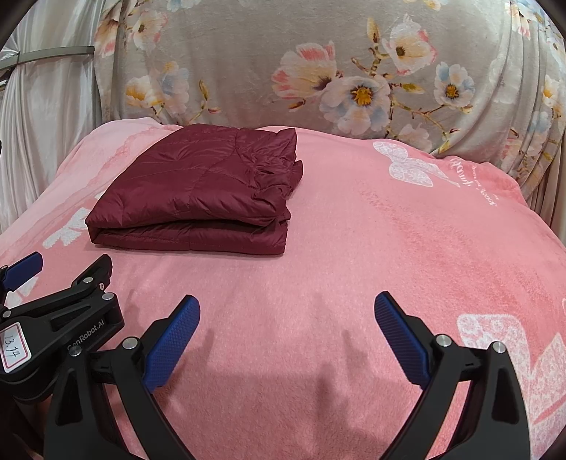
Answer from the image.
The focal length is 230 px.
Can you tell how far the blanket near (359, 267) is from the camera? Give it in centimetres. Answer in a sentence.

It's about 21.3 centimetres away.

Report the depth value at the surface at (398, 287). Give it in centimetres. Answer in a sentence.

Its depth is about 18.8 centimetres.

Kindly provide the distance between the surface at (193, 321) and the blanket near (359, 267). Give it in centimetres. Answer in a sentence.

I'd say 16.4 centimetres.

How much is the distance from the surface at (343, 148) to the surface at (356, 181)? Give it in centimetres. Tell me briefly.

roughly 15.9 centimetres

